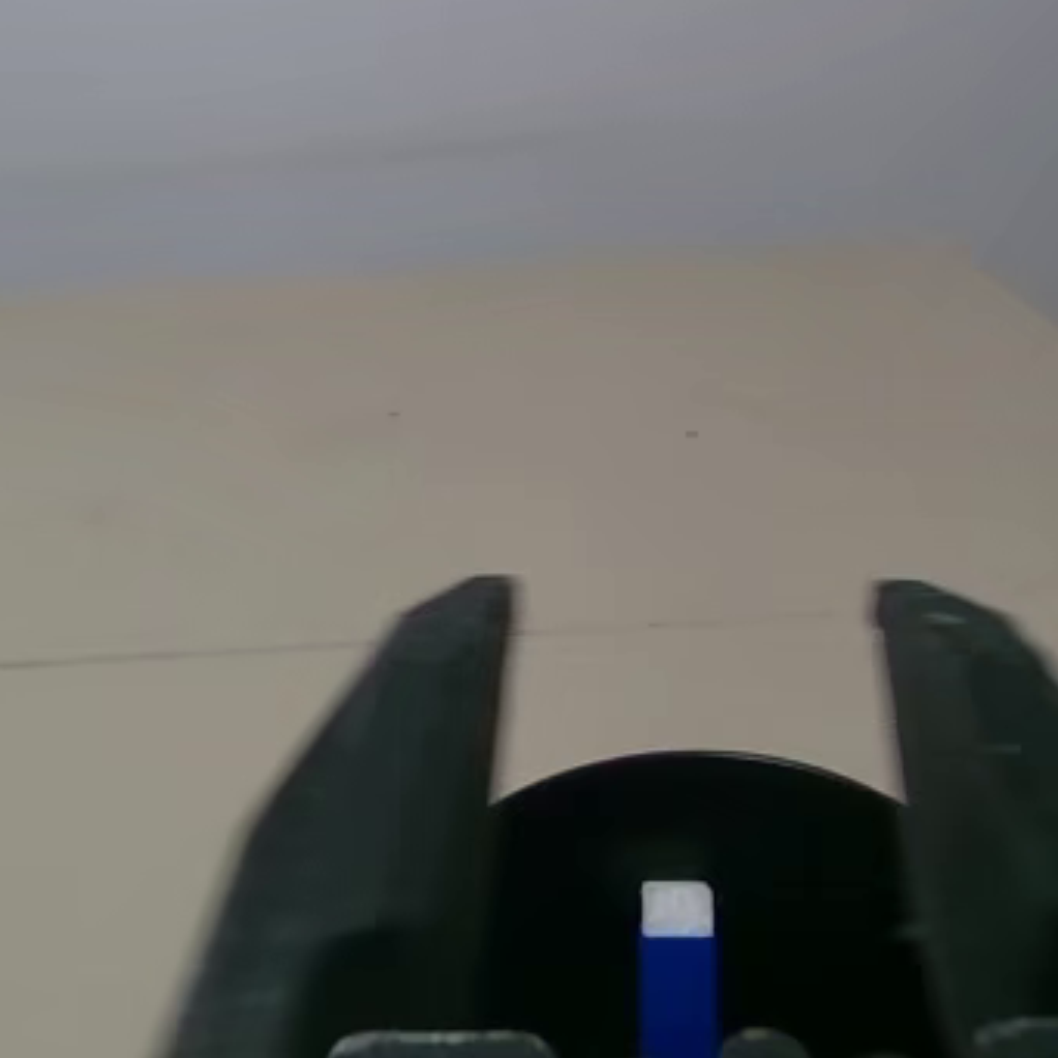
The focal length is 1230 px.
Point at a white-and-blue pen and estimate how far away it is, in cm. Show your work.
Pixel: (671, 969)
Edges: (640, 986), (718, 986)
Apparent size = 718 − 640 = 78 px
Actual size ≈ 1.2 cm
Depth = focal length × actual size ÷ apparent size = 1230 × 1.2 ÷ 78 = 18.9 cm
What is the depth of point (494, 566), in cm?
53.0
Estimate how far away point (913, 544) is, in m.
0.529
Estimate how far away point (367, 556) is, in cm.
54.5
